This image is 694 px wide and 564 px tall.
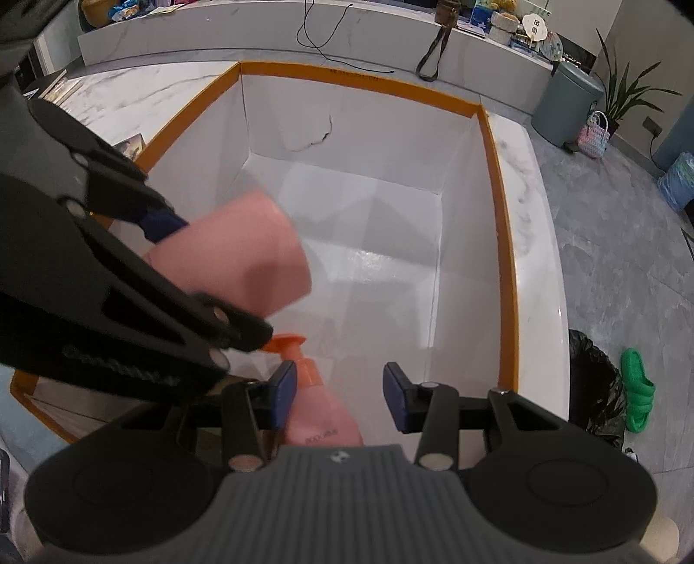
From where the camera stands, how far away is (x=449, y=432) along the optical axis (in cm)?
6.9

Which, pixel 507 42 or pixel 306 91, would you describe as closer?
pixel 306 91

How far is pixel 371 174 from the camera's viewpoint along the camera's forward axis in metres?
0.31

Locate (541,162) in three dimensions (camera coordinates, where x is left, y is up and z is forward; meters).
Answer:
(-0.848, 0.554, 1.104)

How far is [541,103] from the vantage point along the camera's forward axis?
116.3 cm

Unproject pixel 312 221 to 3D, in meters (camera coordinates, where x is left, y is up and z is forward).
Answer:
(0.026, 0.064, 0.286)

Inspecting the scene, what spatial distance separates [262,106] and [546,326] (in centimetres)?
33.7

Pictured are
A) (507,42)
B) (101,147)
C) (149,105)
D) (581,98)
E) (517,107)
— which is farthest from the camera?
(517,107)

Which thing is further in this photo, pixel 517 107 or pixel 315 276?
pixel 517 107

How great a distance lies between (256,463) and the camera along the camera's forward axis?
0.06m

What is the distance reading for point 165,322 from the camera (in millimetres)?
73

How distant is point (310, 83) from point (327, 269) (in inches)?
6.40

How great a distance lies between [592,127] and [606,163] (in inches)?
11.96

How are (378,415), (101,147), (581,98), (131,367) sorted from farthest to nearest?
(581,98) → (378,415) → (101,147) → (131,367)

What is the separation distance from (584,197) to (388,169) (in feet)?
4.11

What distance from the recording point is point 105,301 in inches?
2.36

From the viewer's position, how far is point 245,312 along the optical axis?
135mm

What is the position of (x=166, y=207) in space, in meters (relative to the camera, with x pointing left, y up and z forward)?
(0.085, 0.042, 0.139)

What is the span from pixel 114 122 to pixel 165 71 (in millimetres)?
187

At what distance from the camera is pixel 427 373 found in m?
0.23

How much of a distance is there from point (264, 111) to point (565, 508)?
332 mm

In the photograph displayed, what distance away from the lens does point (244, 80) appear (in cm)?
23.8

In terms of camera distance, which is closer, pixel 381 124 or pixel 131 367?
pixel 131 367
